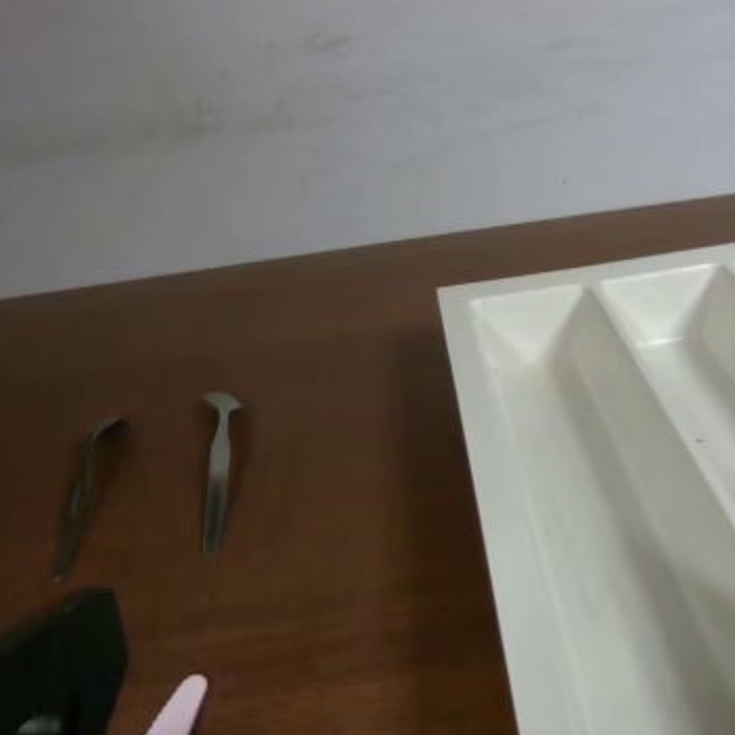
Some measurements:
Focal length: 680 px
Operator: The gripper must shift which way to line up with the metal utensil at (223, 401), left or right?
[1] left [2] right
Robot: [1]
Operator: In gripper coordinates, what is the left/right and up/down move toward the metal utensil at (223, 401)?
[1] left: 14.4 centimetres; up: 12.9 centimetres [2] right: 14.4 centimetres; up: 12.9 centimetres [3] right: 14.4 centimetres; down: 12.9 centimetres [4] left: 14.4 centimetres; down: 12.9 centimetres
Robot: [4]
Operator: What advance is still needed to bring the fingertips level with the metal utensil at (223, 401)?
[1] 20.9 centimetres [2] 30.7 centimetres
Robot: [2]
